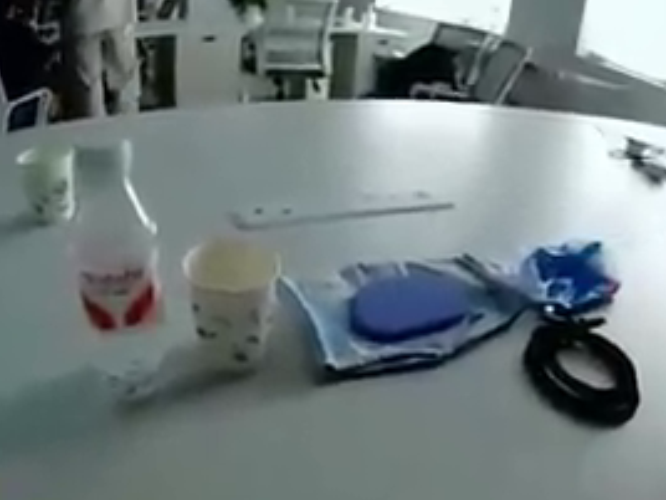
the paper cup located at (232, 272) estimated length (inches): 3.7
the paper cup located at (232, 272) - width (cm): 5.5
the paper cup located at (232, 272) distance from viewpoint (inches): 15.0
